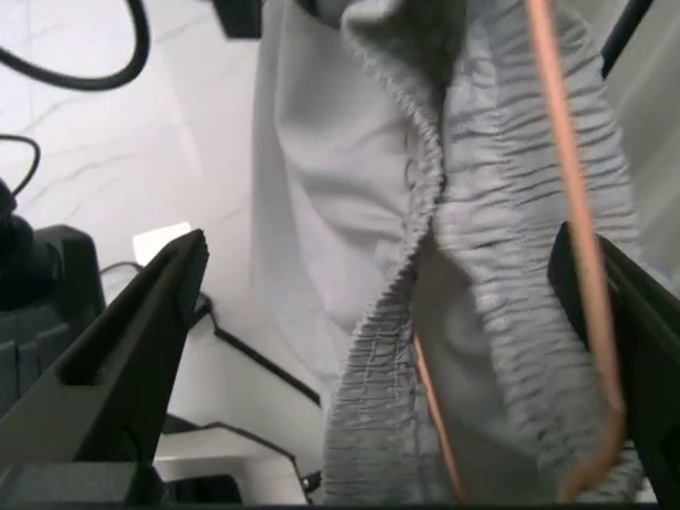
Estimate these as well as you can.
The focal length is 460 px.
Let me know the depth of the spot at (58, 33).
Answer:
172.3 centimeters
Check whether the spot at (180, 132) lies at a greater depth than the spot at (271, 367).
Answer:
yes
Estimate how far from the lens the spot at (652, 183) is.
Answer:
119.2 centimeters
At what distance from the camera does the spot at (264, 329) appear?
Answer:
116.2 centimeters
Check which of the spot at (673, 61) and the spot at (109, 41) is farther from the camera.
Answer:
the spot at (109, 41)
